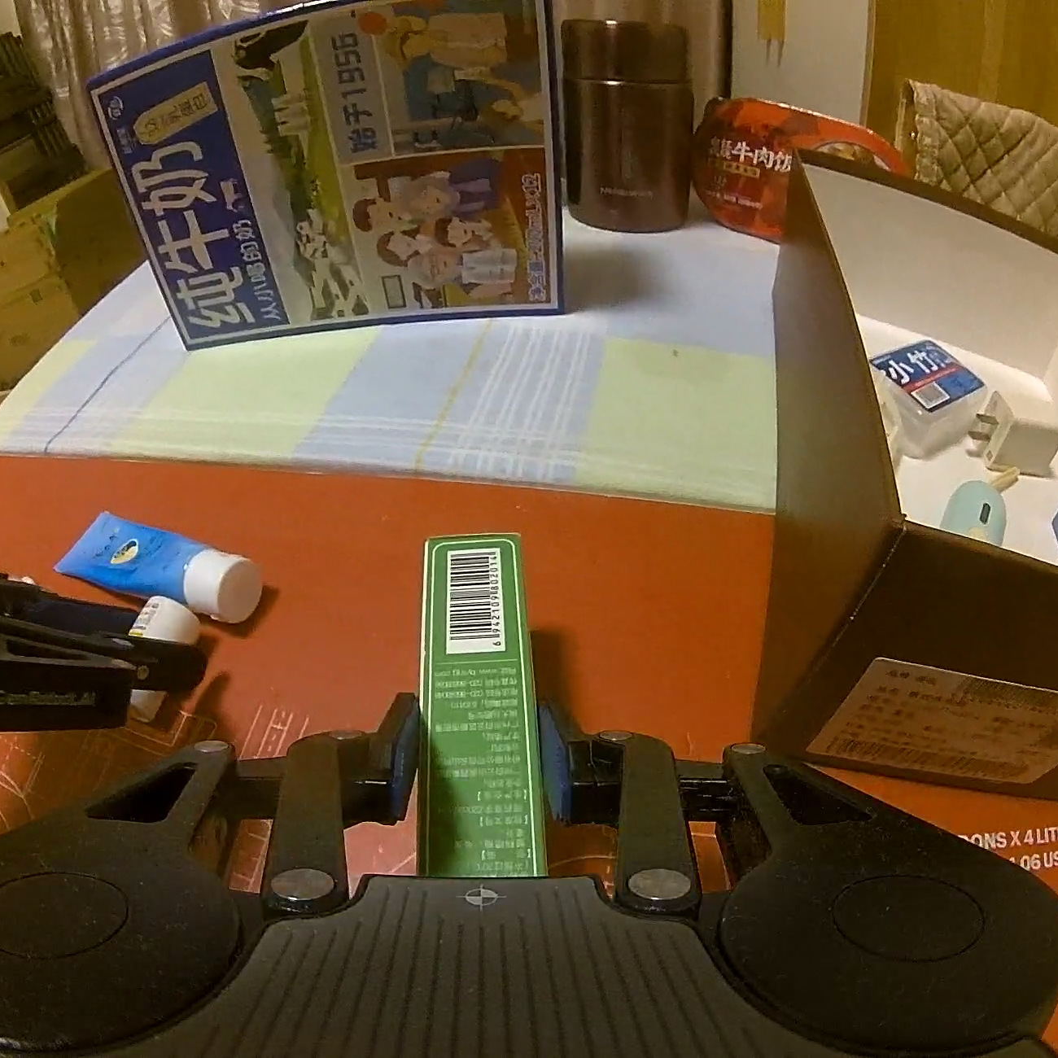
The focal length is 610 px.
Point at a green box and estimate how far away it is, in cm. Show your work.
Location: (480, 692)
Opposite edges: (419, 706), (537, 706)
Size in the image = 537 - 419 = 118 px
Actual size ≈ 2.5 cm
Distance from the camera = focal length × actual size / size in the image = 610 × 2.5 / 118 = 12.9 cm
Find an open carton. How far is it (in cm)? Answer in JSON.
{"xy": [841, 489], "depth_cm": 14.6}
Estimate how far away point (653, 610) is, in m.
0.23
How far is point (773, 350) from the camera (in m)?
0.33
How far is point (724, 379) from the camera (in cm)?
31.7
